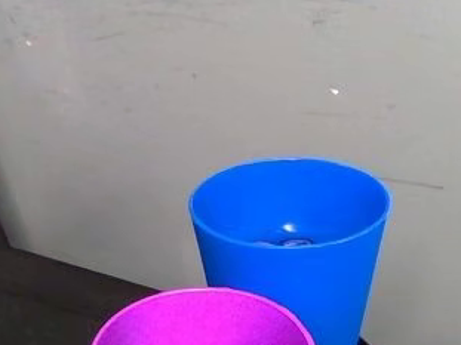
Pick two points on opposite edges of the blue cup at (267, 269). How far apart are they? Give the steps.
Actual size ≈ 6.7 cm
Edges: (200, 254), (367, 293)
Apparent size = √((367 - 200)² + (293 - 254)²) = 171 px
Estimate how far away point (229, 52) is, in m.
0.593
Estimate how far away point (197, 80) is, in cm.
63.4
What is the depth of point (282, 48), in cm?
55.6
